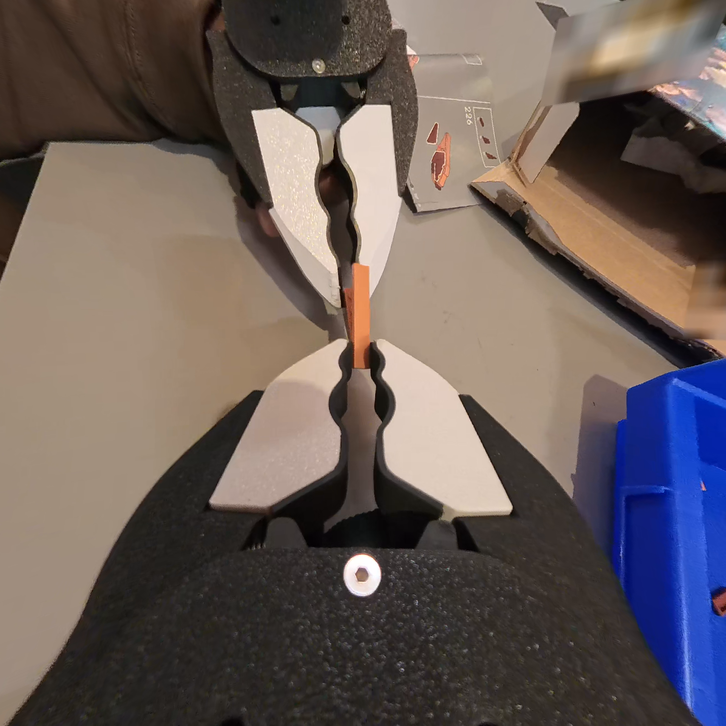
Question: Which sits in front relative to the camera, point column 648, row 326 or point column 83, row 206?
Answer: Point column 83, row 206.

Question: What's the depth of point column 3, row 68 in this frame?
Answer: 0.194 metres.

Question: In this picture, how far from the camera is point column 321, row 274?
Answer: 0.150 metres.

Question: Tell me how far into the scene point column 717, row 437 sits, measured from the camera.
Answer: 0.179 metres.

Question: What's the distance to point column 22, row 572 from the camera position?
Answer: 0.130 metres.

